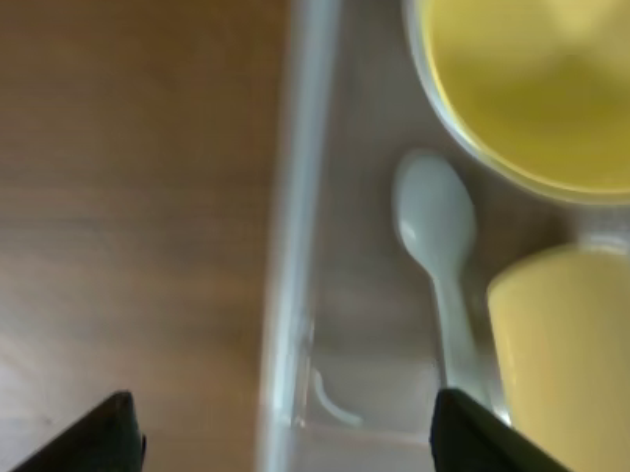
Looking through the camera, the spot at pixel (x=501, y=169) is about 168 millimeters away.
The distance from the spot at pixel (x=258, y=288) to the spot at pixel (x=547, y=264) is 132 millimeters.
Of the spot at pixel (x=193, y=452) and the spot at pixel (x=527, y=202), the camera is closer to the spot at pixel (x=527, y=202).
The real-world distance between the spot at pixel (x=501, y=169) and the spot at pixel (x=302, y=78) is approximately 97 millimeters.
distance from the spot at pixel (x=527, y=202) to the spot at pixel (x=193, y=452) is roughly 221 millimeters
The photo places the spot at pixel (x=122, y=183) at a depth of 236 millimeters.
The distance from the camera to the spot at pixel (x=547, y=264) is 221 millimeters.
